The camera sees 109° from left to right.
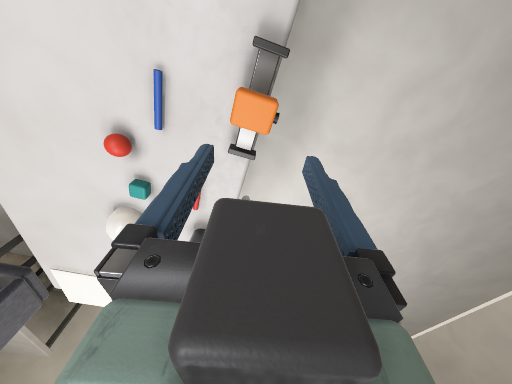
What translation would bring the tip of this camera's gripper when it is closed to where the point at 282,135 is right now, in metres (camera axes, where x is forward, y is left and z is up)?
(1.098, -0.178, 0.357)

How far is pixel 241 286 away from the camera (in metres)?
0.032

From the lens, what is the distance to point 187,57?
0.392 meters

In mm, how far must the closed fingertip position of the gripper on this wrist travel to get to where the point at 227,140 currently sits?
354

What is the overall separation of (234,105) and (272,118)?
0.077 meters

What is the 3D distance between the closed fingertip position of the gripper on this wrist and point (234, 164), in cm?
37.7

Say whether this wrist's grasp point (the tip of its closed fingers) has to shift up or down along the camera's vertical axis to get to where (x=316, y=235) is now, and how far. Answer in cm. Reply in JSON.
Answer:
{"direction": "down", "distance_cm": 4.0}

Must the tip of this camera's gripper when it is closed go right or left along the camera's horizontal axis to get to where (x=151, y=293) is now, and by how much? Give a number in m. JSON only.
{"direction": "left", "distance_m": 0.031}

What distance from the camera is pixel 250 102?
347mm

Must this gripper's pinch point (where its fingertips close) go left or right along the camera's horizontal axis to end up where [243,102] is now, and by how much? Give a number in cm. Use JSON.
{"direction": "left", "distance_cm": 2.7}

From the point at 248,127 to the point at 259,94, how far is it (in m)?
0.064

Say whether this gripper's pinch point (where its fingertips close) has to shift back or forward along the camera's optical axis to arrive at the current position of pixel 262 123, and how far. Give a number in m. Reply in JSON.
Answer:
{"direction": "forward", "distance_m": 0.203}

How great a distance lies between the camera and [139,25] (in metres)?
0.364

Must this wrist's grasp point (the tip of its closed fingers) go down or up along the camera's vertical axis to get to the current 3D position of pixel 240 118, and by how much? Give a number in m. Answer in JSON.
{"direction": "up", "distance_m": 0.115}

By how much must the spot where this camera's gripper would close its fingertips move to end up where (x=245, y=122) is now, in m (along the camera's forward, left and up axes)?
(0.202, 0.024, 0.109)

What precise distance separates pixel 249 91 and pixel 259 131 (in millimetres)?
75

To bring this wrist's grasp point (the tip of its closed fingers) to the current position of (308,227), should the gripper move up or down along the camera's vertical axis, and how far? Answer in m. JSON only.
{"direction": "down", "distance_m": 0.038}

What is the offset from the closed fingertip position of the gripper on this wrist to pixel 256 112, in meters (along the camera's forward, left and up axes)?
(0.191, 0.002, 0.124)

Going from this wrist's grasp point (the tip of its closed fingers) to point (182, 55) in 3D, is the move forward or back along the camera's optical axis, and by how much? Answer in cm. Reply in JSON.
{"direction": "forward", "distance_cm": 22.4}

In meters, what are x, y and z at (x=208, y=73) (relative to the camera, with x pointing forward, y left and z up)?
(0.407, 0.105, 0.261)
